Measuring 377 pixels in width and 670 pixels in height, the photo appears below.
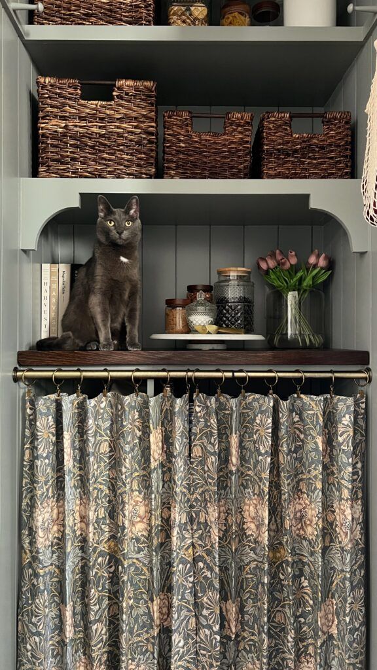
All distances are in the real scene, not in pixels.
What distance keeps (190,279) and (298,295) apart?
0.41 meters

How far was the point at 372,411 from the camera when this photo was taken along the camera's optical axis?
1372 mm

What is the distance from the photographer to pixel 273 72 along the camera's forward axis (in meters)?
1.56

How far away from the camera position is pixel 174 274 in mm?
1836

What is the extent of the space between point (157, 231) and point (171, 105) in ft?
1.41

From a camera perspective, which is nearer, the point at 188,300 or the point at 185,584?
the point at 185,584

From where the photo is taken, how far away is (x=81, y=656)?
4.46 feet

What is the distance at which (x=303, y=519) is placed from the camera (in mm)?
1386

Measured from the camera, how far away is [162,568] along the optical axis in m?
1.38

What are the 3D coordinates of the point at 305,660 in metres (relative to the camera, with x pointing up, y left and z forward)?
(-0.83, -0.30, 1.37)

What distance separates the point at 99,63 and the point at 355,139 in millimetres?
760

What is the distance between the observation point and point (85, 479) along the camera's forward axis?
138cm

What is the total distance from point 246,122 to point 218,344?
622 mm

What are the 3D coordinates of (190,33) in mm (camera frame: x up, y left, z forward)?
(780, -4, 1392)

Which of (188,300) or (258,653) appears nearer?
(258,653)

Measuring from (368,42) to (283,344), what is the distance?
823 mm

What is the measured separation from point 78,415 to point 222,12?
120cm

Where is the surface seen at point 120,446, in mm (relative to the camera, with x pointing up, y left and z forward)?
(-282, 171, 1361)

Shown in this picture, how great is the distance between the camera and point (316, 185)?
4.73 feet

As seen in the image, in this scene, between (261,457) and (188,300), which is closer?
(261,457)

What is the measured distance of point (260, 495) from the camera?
4.49 feet
